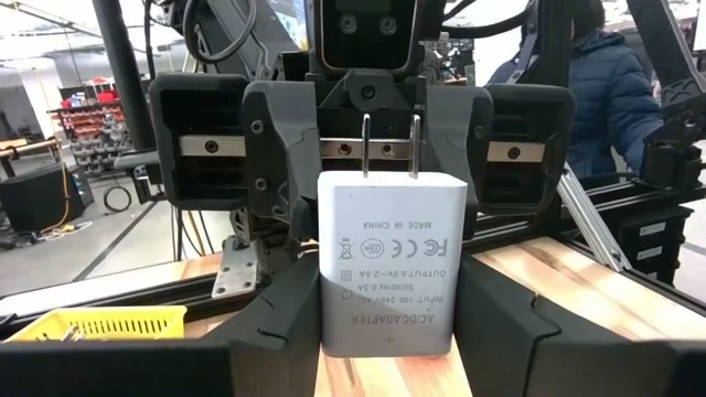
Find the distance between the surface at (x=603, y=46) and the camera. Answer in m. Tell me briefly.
About 1.07m from the camera.
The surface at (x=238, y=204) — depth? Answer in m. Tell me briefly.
0.17m or so.
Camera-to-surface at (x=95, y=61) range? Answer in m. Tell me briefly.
It's roughly 4.28m from the lens.
